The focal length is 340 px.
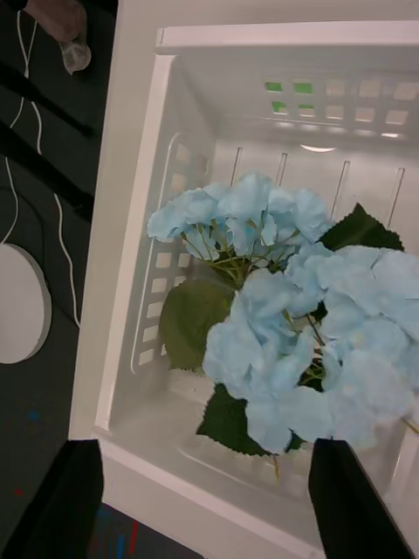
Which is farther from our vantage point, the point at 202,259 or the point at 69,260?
the point at 69,260

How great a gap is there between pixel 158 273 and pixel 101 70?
1307mm

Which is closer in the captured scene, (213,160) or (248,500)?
(248,500)

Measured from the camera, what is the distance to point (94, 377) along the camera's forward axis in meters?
0.47

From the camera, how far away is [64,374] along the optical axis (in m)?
1.47

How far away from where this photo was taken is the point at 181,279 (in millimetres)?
370

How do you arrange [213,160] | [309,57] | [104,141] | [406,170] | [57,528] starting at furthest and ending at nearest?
1. [104,141]
2. [213,160]
3. [406,170]
4. [309,57]
5. [57,528]

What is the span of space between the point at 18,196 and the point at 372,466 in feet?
5.32

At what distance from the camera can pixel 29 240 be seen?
1.49m

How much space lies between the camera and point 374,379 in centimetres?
21.4

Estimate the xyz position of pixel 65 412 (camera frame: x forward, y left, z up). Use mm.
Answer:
(1491, 625, -584)

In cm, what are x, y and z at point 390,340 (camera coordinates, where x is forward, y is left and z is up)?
(21.3, -11.4, -3.8)

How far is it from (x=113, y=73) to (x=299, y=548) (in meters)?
0.52

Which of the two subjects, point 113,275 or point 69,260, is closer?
point 113,275

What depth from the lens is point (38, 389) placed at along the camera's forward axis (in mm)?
1537

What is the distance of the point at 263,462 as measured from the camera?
0.32 meters

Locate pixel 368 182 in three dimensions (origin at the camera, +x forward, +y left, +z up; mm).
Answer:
(318, -150, 91)

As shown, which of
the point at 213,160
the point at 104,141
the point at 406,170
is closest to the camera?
the point at 406,170

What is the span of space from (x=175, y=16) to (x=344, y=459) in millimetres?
466

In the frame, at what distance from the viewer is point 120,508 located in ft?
1.53

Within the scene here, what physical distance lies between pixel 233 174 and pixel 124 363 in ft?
0.73

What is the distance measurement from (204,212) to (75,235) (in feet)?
4.09

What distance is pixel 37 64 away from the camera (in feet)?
4.63
